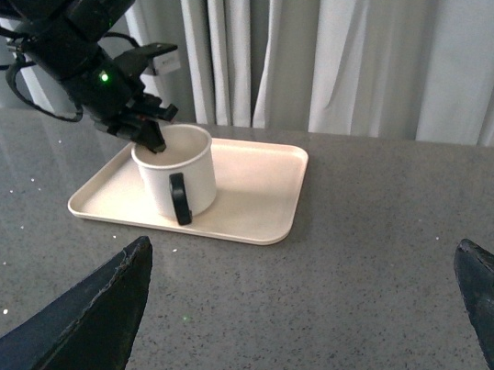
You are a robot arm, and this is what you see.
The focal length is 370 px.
Query: how far is the mug off the gripper centerline, left or right? Use centimetres. A rough figure will do. Tell me briefly.
Result: Probably 12 cm to the left.
Query: After going 60 cm forward, am I still short of the mug? True or false?
Result: false
